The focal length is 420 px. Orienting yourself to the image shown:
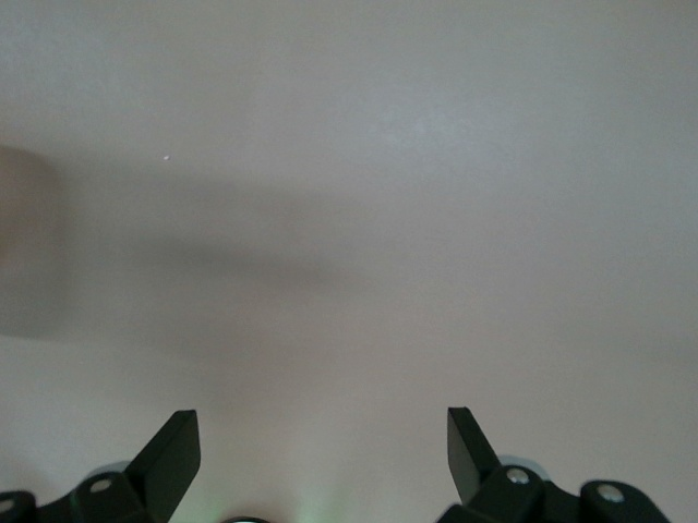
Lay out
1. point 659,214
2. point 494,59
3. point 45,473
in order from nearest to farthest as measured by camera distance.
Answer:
point 494,59 < point 659,214 < point 45,473

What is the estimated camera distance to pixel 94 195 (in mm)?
525

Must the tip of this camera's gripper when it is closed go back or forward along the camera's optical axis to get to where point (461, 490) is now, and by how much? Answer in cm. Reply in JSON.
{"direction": "back", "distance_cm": 3.3}

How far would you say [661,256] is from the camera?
21.29 inches

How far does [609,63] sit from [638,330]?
1.133ft

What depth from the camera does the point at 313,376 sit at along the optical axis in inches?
23.08

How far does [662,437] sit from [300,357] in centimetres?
53.8

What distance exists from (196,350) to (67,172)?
277 millimetres

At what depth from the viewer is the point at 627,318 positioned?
1.846ft

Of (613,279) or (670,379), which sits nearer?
(613,279)

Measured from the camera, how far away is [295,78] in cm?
49.0

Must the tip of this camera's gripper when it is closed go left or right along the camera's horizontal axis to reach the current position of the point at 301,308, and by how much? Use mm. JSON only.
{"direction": "left", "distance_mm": 56}

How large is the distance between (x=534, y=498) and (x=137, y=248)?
0.55 meters

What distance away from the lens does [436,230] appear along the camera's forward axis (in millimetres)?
534

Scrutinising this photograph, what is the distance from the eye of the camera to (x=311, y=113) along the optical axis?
499 millimetres

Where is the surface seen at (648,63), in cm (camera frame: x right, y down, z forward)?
(34.3, -23.1, 48.3)

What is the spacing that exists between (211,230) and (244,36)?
23.2 cm

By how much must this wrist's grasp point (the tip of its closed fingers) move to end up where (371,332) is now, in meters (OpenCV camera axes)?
(0.037, 0.034, 0.406)

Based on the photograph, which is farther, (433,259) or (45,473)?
(45,473)

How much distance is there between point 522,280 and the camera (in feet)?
1.80

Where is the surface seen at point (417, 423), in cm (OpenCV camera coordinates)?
(9.4, 23.0, 60.4)

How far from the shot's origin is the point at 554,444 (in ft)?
2.01

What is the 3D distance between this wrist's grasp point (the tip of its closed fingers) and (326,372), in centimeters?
43.1

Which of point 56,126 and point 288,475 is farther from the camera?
point 288,475

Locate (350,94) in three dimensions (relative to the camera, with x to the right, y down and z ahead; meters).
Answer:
(-0.001, -0.198, 0.494)

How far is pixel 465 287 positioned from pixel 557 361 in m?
0.17

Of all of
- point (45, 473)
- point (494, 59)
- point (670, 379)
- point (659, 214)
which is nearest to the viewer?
point (494, 59)
